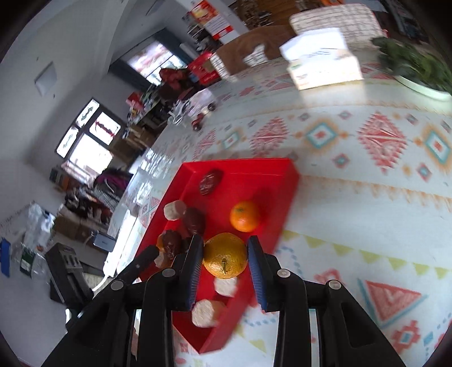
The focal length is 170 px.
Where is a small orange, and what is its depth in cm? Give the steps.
Position in the image: (245, 217)
Opposite edges: (244, 201), (244, 232)
Span in the image = 232 − 201 = 31 px
Actual span ≈ 3.5 cm
Distance from the camera = focal length × actual span ÷ span in the image = 170 × 3.5 ÷ 31 = 19.2 cm
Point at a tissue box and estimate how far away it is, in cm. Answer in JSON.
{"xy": [308, 73], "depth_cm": 23.1}
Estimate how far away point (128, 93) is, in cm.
415.7
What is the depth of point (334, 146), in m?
0.183
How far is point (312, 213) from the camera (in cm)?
16.7
